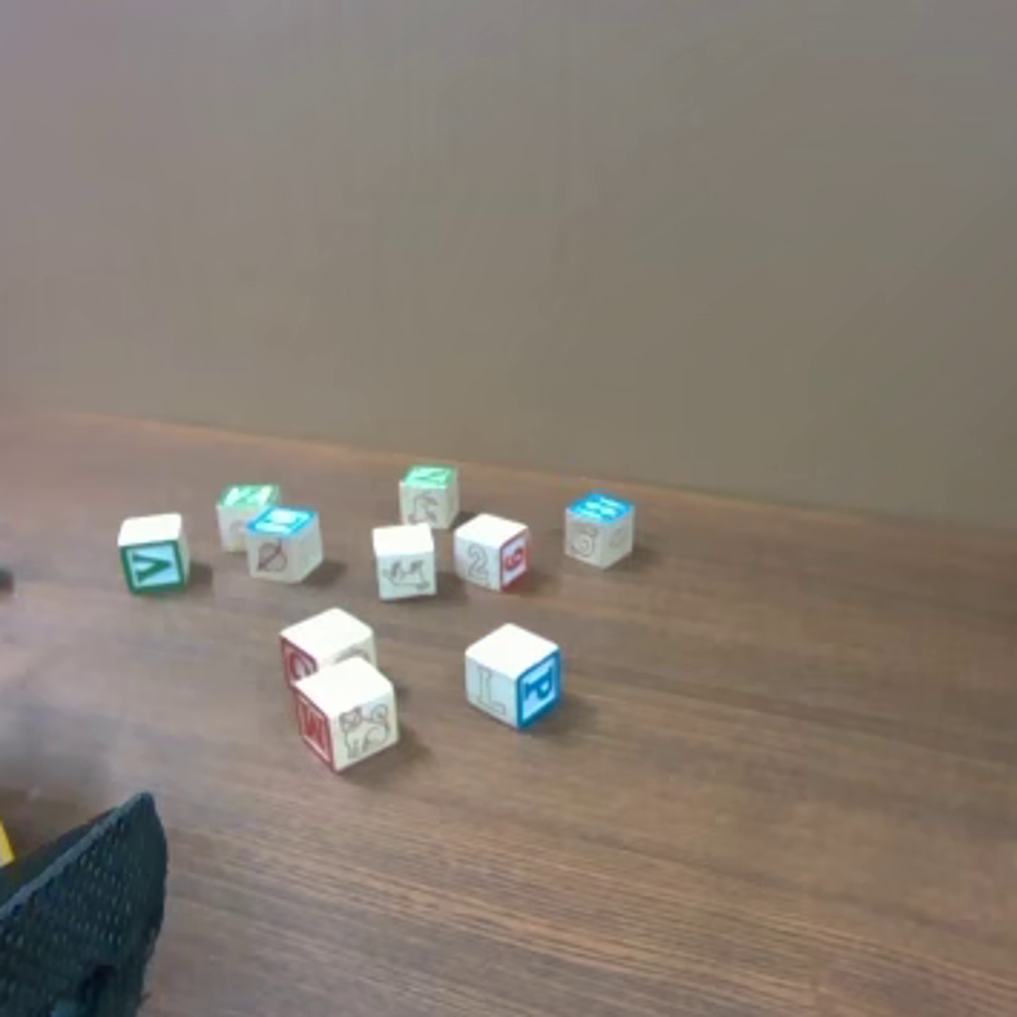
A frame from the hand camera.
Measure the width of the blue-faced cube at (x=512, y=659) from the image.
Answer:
0.045 m
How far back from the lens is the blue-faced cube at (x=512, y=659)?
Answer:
0.399 m
